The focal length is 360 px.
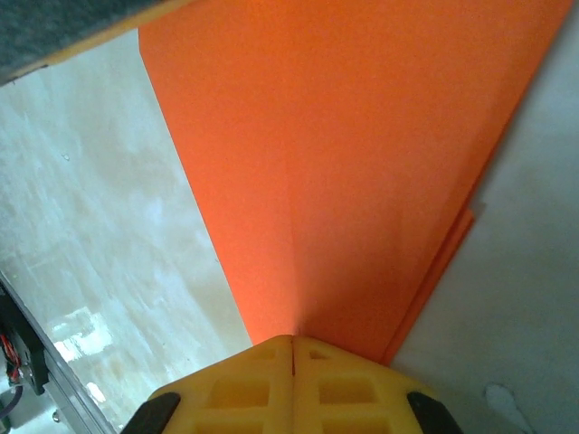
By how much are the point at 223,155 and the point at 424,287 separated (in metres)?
0.06

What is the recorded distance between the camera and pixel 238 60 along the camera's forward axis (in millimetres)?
79

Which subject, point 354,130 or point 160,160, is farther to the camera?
point 160,160

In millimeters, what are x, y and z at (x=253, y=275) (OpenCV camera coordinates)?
(-10, 15, 96)

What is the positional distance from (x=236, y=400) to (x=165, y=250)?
6.7 centimetres

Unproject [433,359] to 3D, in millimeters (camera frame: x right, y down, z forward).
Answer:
(29, 27, 70)

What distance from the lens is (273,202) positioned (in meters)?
0.09

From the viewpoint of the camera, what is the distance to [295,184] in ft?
0.26

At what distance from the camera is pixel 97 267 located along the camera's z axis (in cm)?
17.0

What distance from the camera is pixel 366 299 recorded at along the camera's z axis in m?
0.07

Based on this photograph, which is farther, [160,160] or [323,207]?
[160,160]

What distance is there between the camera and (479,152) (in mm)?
55

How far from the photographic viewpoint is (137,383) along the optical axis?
17.8 cm

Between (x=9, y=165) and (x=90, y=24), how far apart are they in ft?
0.78

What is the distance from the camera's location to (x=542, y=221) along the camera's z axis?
52mm

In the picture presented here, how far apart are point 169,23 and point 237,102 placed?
0.03 metres

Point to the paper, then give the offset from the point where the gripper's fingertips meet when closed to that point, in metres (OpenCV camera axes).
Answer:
[343, 163], offset (0.010, -0.047, -0.024)
